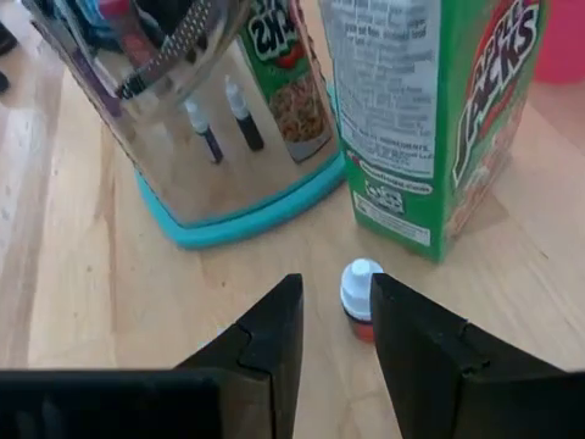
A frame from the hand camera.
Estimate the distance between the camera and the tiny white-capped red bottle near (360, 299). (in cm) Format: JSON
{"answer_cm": 13.1}
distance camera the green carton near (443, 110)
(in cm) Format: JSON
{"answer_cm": 9.9}
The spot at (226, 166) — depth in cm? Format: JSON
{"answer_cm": 17.9}
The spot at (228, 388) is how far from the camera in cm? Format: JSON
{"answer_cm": 3.6}
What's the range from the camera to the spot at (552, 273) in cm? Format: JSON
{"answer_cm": 15.4}
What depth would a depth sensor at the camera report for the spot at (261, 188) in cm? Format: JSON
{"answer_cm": 19.3}
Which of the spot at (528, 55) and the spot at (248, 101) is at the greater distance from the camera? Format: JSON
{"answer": "spot at (248, 101)"}
